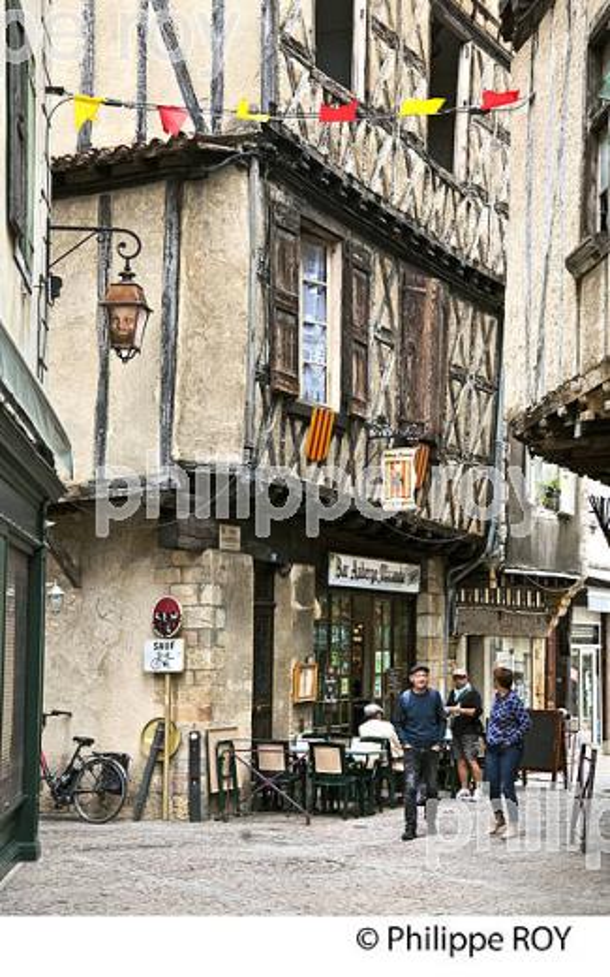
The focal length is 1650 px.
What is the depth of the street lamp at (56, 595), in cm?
1604.7
